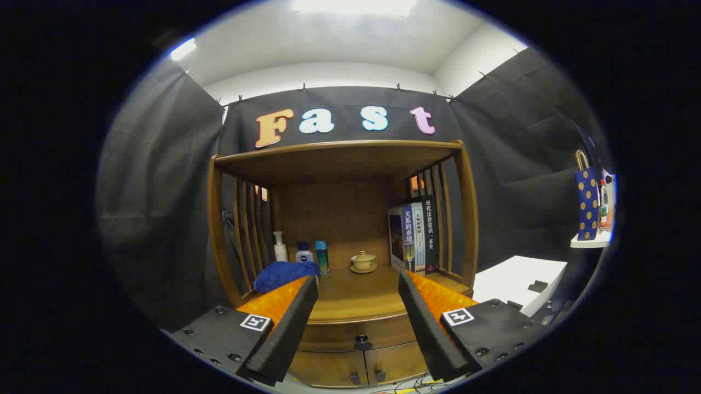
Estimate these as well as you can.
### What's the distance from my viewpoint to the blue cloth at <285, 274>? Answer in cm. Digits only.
48.1

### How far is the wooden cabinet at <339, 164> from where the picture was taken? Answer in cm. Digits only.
47.2

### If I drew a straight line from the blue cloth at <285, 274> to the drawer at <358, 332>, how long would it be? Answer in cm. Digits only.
29.9

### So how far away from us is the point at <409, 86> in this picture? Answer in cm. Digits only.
152.1

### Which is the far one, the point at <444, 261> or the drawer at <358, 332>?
point at <444, 261>

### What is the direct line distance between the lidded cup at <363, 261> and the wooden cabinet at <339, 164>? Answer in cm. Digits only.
39.6

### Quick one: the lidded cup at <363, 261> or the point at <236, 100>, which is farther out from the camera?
point at <236, 100>

